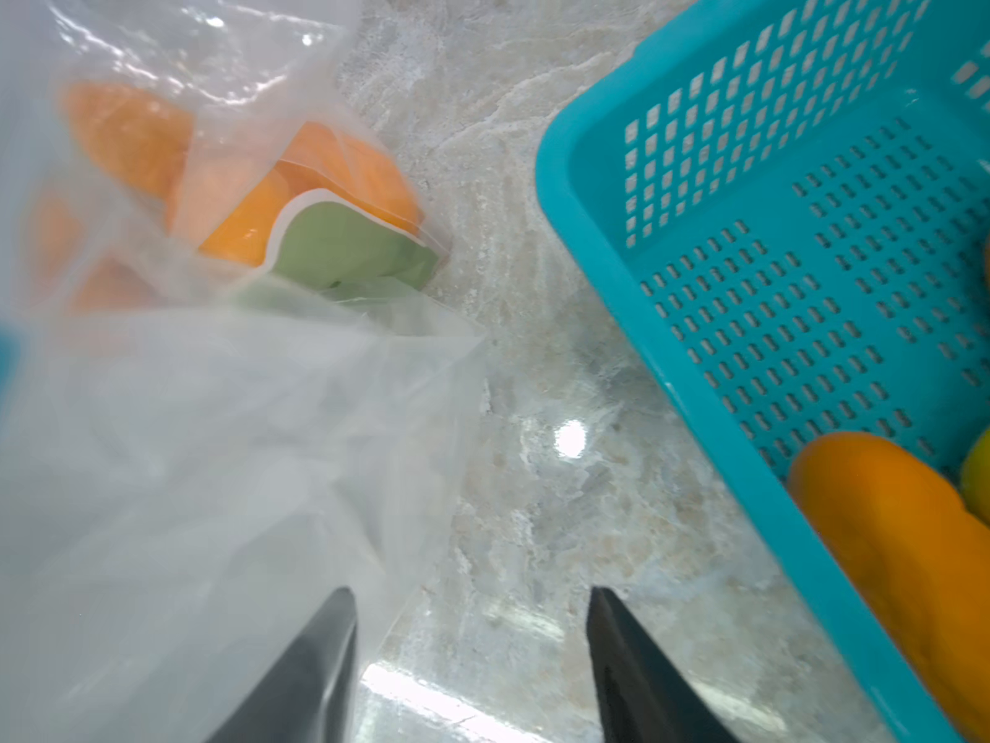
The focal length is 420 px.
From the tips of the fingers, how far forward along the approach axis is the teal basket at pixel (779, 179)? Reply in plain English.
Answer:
To be level with the teal basket at pixel (779, 179), the gripper must still advance 21.1 centimetres.
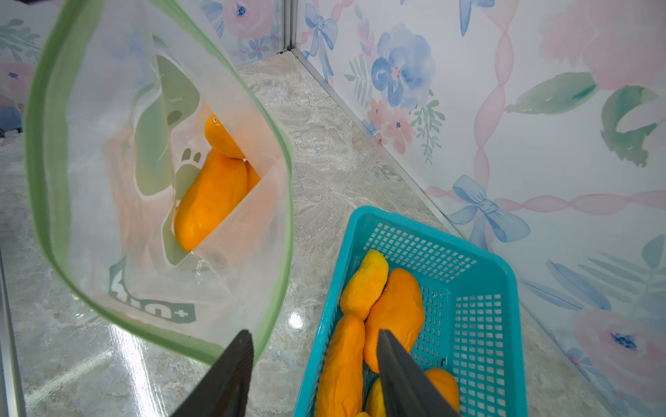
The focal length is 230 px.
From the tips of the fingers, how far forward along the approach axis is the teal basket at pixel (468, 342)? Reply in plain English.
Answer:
To be level with the teal basket at pixel (468, 342), the gripper must still advance 18.8 centimetres.
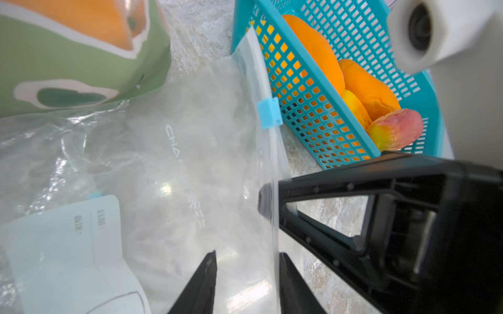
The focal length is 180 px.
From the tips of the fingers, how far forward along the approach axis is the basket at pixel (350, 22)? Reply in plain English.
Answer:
To be level with the basket at pixel (350, 22), the gripper must still advance 32.9 centimetres.
